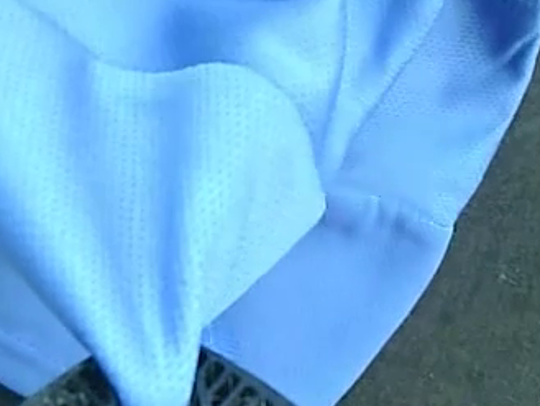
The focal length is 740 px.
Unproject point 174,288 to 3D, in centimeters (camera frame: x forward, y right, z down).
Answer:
(11.8, -1.5, 1.4)

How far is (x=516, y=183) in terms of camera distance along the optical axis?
0.23 m

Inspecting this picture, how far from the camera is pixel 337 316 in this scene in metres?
0.21

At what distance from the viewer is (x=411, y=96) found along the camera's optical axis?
201 mm

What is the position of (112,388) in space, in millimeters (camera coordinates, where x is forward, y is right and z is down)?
(112, -24, 28)

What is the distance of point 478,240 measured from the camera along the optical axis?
22.8 centimetres

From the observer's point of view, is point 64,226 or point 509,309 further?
point 509,309

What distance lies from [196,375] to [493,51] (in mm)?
128

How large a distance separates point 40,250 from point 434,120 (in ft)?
0.40

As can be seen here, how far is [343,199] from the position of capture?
0.20 meters

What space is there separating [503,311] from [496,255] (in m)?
0.02

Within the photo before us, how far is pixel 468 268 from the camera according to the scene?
0.23 meters

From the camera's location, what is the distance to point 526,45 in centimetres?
20.3

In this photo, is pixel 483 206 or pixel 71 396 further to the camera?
pixel 483 206

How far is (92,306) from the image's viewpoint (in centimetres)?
11.3

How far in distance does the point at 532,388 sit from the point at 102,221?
0.17 metres

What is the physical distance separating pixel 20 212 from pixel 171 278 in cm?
2.6

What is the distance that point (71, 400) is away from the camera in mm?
106

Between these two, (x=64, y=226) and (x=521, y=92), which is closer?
(x=64, y=226)

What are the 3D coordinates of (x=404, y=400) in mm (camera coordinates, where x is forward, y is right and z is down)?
(235, 42, 61)
